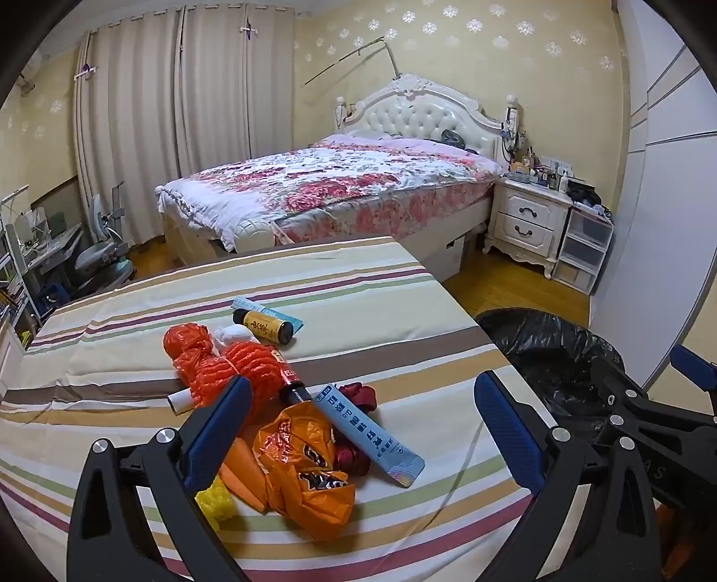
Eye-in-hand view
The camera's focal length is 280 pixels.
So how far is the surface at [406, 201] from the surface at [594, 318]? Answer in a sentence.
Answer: The 3D distance between the surface at [406, 201] and the surface at [594, 318] comes to 116.1 cm.
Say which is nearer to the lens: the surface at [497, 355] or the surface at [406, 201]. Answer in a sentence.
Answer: The surface at [497, 355] and the surface at [406, 201] differ in depth, and the closer of them is the surface at [497, 355].
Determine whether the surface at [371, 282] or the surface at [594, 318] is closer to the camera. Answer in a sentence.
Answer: In the depth comparison of the surface at [371, 282] and the surface at [594, 318], the closer one is the surface at [371, 282].
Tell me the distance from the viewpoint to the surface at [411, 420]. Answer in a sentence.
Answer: The surface at [411, 420] is at a depth of 19.3 cm.
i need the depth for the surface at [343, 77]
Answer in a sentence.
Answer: In this image, the depth of the surface at [343, 77] is roughly 225.4 cm.
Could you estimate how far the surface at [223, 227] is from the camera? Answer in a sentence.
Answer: The surface at [223, 227] is at a depth of 59.0 cm.
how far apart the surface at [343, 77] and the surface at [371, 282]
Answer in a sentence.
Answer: Between the surface at [343, 77] and the surface at [371, 282], the distance is 308.1 cm.
